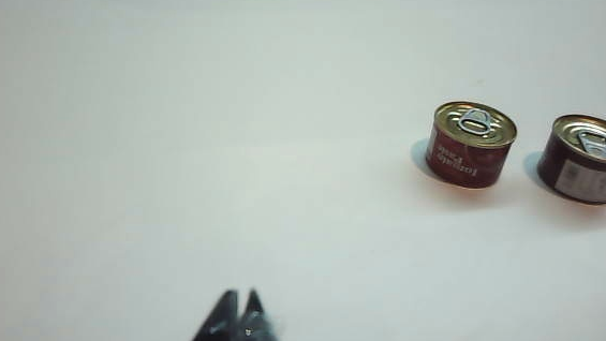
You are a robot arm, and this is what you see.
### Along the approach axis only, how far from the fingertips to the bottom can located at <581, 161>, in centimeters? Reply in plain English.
About 20.2 cm.

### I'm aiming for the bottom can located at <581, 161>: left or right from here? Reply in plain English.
Right, no doubt.

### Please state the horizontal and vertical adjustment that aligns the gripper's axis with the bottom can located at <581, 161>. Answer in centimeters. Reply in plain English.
Move the gripper 19.9 cm right and 10.3 cm down.

